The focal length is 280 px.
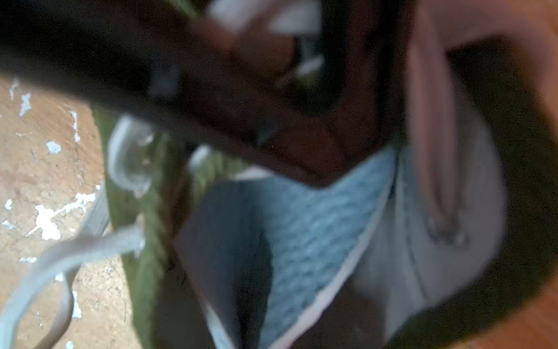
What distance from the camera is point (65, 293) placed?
12.6 centimetres

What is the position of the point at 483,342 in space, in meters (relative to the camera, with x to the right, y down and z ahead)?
(0.117, 0.091, 0.172)

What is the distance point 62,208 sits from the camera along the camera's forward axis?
0.125m

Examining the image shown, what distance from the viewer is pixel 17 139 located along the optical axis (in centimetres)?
12.0

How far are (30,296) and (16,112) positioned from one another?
83mm

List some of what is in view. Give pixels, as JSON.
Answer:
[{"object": "pale blue insole", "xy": [312, 229]}]

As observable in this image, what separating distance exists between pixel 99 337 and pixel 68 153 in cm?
8.9

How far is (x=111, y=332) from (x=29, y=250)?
55 mm

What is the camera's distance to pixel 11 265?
121 mm

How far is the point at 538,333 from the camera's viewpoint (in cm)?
17.8

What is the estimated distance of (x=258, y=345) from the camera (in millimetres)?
81

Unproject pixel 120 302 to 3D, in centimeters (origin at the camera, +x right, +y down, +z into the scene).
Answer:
(-8.2, 6.1, 13.1)

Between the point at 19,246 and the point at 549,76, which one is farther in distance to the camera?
the point at 549,76

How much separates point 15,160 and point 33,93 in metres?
0.031

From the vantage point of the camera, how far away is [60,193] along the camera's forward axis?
0.124m

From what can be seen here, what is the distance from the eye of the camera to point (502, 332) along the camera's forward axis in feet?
0.569

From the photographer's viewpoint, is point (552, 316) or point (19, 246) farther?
point (552, 316)
